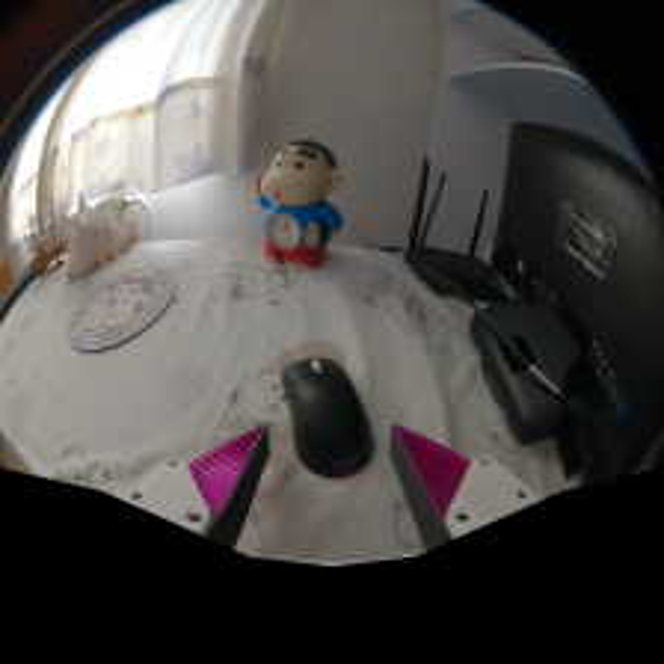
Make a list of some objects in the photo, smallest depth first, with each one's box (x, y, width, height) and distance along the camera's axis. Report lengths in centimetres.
1. black computer mouse: [282, 359, 92, 118], 19.7 cm
2. cartoon boy figurine: [258, 136, 86, 131], 33.9 cm

